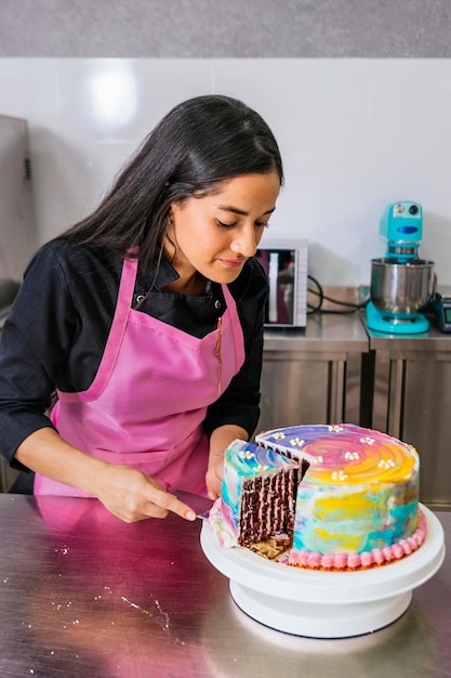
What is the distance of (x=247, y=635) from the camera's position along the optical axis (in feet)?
3.23

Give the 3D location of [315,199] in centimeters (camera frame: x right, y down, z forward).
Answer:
(34, -53, 287)

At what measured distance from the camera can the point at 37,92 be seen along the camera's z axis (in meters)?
2.82

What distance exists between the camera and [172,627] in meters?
1.00

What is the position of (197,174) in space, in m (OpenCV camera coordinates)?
(-0.05, -0.27, 1.25)

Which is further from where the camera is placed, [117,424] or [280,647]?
[117,424]

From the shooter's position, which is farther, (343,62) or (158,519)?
(343,62)

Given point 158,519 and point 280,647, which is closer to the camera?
point 280,647

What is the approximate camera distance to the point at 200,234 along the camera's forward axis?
1.28 meters

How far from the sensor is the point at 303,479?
1.02m

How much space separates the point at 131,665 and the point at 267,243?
186 centimetres

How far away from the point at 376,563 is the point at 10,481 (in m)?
1.90

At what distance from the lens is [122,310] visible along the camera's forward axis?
139cm

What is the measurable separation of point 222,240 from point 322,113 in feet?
5.58

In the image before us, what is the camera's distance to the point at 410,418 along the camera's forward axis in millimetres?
2596

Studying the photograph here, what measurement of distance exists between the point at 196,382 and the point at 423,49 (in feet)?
6.09

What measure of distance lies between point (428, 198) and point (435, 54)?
51 centimetres

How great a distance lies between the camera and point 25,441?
1302 mm

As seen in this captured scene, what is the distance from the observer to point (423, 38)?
2.72 m

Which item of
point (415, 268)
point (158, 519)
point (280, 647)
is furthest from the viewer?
point (415, 268)

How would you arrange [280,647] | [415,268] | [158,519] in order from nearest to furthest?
1. [280,647]
2. [158,519]
3. [415,268]

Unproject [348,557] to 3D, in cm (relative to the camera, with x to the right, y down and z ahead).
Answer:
(16, 29, 99)

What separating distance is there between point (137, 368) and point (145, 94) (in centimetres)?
171
